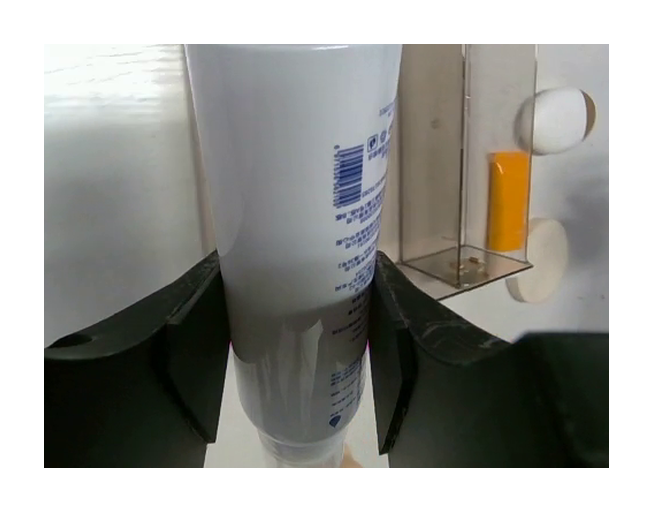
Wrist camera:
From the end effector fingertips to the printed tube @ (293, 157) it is 7.1 centimeters.
